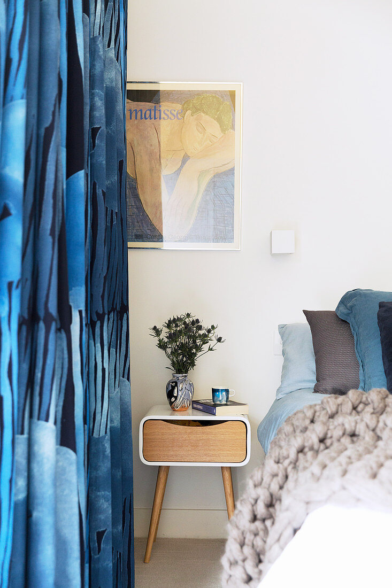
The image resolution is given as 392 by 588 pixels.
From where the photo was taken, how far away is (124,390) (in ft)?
5.36

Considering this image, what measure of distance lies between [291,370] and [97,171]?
4.40 feet

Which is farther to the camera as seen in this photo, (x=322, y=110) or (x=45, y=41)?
(x=322, y=110)

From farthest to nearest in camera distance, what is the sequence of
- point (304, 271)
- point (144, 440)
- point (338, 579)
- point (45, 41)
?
point (304, 271) > point (144, 440) > point (45, 41) > point (338, 579)

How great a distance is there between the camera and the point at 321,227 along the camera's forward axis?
2562 millimetres

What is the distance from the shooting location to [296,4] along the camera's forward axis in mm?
2572

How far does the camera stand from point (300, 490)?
49 cm

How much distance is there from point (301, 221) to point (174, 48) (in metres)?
1.16

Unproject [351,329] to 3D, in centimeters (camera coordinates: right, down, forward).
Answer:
(67, 15, 206)

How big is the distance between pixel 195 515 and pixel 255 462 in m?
0.42

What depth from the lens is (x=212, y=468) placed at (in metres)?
2.52

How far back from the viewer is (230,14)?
2576 mm

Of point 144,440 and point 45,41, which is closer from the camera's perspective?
point 45,41

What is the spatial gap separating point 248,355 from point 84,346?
63.3 inches

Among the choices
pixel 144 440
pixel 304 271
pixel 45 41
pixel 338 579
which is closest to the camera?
pixel 338 579

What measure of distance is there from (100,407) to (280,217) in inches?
64.4

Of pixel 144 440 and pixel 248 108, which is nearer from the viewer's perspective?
pixel 144 440

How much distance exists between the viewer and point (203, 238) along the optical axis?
2.57m

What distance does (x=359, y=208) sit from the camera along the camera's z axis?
2561 mm

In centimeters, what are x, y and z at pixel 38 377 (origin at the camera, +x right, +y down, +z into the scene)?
(-29, 16, 89)

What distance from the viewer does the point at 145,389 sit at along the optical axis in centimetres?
256

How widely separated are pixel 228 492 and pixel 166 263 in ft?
3.89

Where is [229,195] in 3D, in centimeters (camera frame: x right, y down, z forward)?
(18, -53, 257)
